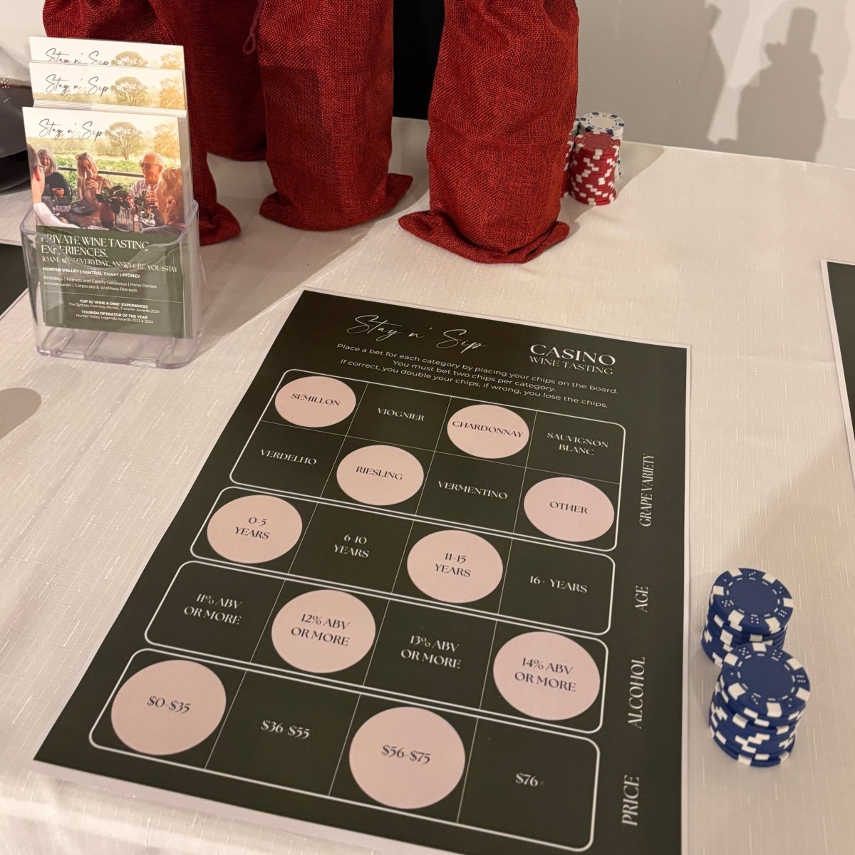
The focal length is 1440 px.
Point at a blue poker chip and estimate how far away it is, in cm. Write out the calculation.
Pixel: (752, 601)
Edge pixels: (712, 586), (791, 615)
Apparent span = √((791 - 712)² + (615 - 586)²) = 84 px
True span ≈ 4.1 cm
Distance from the camera = focal length · true span / apparent span = 1440 · 4.1 / 84 = 70.3 cm
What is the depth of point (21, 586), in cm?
73.1
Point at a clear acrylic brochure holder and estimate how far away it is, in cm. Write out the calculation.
Pixel: (120, 340)
Edge pixels: (30, 296), (200, 311)
Apparent span = √((200 - 30)² + (311 - 296)²) = 171 px
True span ≈ 10.1 cm
Distance from the camera = focal length · true span / apparent span = 1440 · 10.1 / 171 = 85.1 cm
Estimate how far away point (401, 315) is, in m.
0.91
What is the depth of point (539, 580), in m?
0.74
